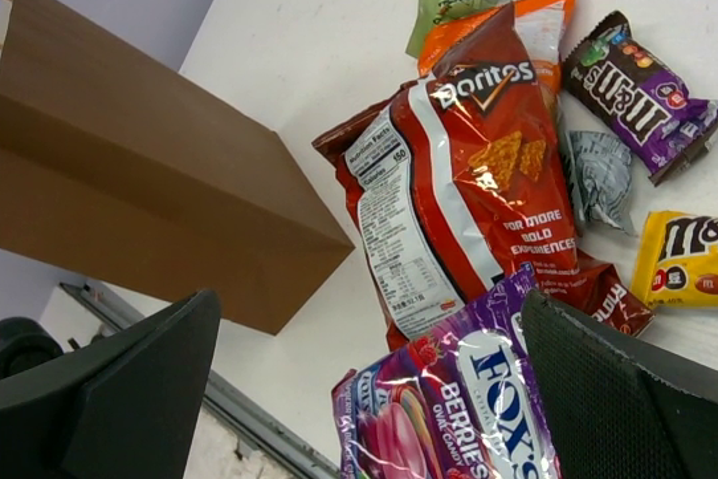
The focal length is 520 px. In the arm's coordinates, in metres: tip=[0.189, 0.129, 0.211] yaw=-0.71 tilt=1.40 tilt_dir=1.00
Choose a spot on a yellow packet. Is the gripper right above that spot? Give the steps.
Yellow packet: at (713, 263)
Where the gripper would land: (596, 386)
Gap right in the picture ≈ 0.074 m
Gap up in the picture ≈ 0.045 m
Picture right, in the arm's axes = (cos(yaw), sin(yaw)) = (cos(-0.71), sin(-0.71)) = (0.758, -0.652)
Picture up, in the arm's axes = (-sin(yaw), cos(yaw)) = (0.652, 0.758)
Move = gap right × picture right + gap up × picture up = 0.074 × (0.758, -0.652) + 0.045 × (0.652, 0.758) = (0.085, -0.014) m
New position = tip + move = (0.189, 0.129) + (0.085, -0.014) = (0.274, 0.115) m
Length of the move = √(0.085² + (-0.014)²) = 0.086 m
Lined up (within 0.02 m)? 0.086 ≥ 0.02, so no
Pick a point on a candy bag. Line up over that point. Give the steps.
Candy bag: at (468, 430)
Where the gripper would land: (596, 386)
Gap right in the picture ≈ -0.065 m
Gap up in the picture ≈ -0.021 m
Picture right, in the arm's axes = (cos(yaw), sin(yaw)) = (cos(-0.71), sin(-0.71)) = (0.758, -0.652)
Picture up, in the arm's axes = (-sin(yaw), cos(yaw)) = (0.652, 0.758)
Move = gap right × picture right + gap up × picture up = -0.065 × (0.758, -0.652) + (-0.021) × (0.652, 0.758) = (-0.063, 0.026) m
New position = tip + move = (0.189, 0.129) + (-0.063, 0.026) = (0.126, 0.155) m
Length of the move = √((-0.063)² + 0.026²) = 0.068 m
Lined up before the move (within 0.02 m)? 0.068 ≥ 0.02, so no
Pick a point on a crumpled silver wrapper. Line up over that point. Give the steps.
Crumpled silver wrapper: at (596, 175)
Where the gripper would land: (596, 386)
Gap right in the picture ≈ 0.032 m
Gap up in the picture ≈ 0.112 m
Picture right, in the arm's axes = (cos(yaw), sin(yaw)) = (cos(-0.71), sin(-0.71)) = (0.758, -0.652)
Picture up, in the arm's axes = (-sin(yaw), cos(yaw)) = (0.652, 0.758)
Move = gap right × picture right + gap up × picture up = 0.032 × (0.758, -0.652) + 0.112 × (0.652, 0.758) = (0.097, 0.064) m
New position = tip + move = (0.189, 0.129) + (0.097, 0.064) = (0.286, 0.193) m
Length of the move = √(0.097² + 0.064²) = 0.116 m
Lined up before the move (within 0.02 m)? 0.116 ≥ 0.02, so no
